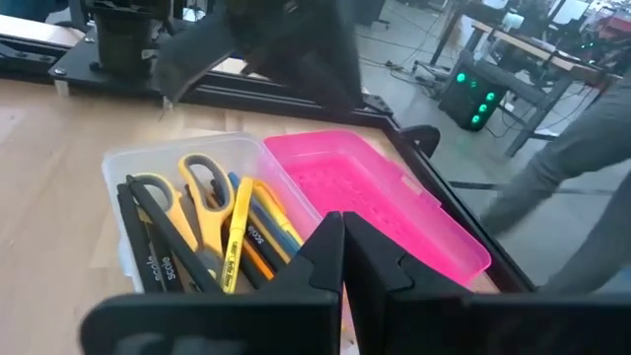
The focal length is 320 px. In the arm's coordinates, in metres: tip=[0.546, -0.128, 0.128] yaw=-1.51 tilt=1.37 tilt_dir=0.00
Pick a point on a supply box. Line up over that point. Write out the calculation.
Supply box: pixel (177, 213)
Going straight down, the gripper lands: below the image
Offset right in the image: about -0.087 m
Offset up in the image: about 0.100 m
Image right, in the arm's axes = (cos(yaw), sin(yaw)) = (cos(-1.51), sin(-1.51)) = (0.061, -0.998)
Image up, in the arm's axes = (-sin(yaw), cos(yaw)) = (0.998, 0.061)
Move = offset right * image right + offset up * image up = -0.087 * (0.061, -0.998) + 0.100 * (0.998, 0.061) = (0.094, 0.093) m
New position = tip + move = (0.546, -0.128) + (0.094, 0.093) = (0.640, -0.035) m
Length of the move = sqrt(0.094^2 + 0.093^2) = 0.132 m
Lined up before moving (within 0.02 m)? 0.132 >= 0.02, so no
